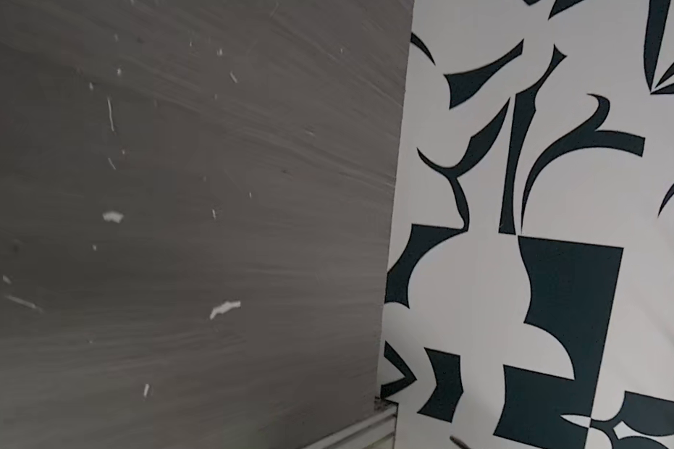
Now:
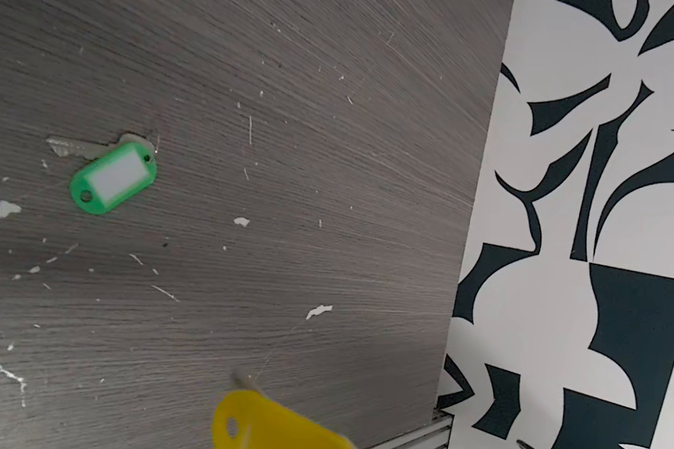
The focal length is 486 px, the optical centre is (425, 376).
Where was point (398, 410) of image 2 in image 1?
[334, 403]
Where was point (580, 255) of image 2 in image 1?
[509, 228]
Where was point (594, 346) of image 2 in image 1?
[529, 320]
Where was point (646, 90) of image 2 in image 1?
[558, 54]
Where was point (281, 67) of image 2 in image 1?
[142, 43]
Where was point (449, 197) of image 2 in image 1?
[367, 178]
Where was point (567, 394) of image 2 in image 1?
[508, 371]
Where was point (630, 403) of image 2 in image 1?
[569, 373]
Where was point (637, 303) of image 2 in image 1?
[567, 273]
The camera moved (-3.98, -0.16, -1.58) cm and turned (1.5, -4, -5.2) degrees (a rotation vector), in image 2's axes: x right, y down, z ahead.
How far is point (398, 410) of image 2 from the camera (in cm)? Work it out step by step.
Match in image 1: (334, 403)
Lens distortion: small
Corrected for the turn = (334, 403) rotated by (-1.5, 4, 5.2) degrees = (366, 409)
Disparity in x = 366 − 398 = -32 px
Pixels from centre = 366 − 425 = -59 px
Depth = (focal length × move right − pixels from centre × move ahead) / disparity = (486 × (-3.98) − (-59) × (-1.58)) / (-32) = (-1934.28 − 93.22) / (-32) = -2027.5 / (-32) = 63.4 cm
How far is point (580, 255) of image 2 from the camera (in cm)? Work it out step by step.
Match in image 1: (509, 228)
Lens distortion: small, but non-square pixels can throw off triangulation
Estimated depth ≈ 66.5 cm
